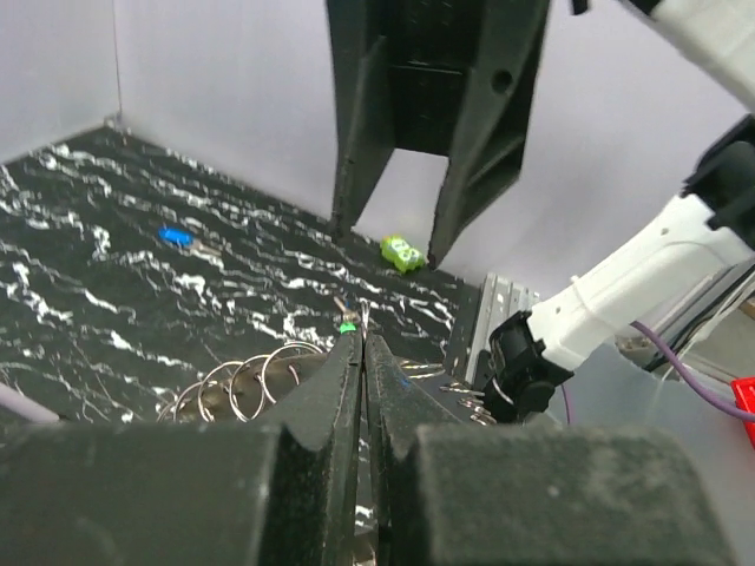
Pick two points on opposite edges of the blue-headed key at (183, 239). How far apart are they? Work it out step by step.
True span ≈ 9.2 cm
Edges: (158, 231), (220, 251)
Apparent span = √((220 − 158)² + (251 − 231)²) = 65 px
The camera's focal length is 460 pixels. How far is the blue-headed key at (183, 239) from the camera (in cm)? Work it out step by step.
Depth = focal length × true span ÷ apparent span = 460 × 9.2 ÷ 65 = 65.1 cm
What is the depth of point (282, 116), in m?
0.76
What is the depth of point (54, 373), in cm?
46.6
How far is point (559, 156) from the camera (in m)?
0.66
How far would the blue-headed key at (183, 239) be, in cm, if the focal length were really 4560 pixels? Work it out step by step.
Depth = focal length × true span ÷ apparent span = 4560 × 9.2 ÷ 65 = 645.4 cm
